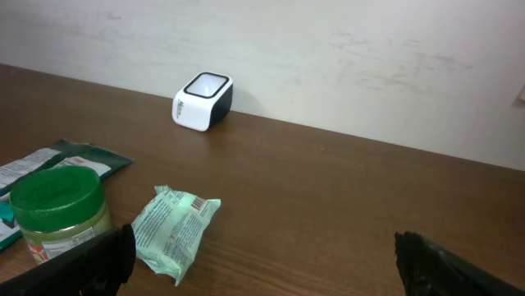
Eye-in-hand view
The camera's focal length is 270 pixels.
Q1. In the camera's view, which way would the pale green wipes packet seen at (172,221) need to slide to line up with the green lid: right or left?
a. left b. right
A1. a

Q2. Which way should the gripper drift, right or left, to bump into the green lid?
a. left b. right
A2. a

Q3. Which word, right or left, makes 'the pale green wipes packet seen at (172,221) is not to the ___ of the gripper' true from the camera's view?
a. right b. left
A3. a

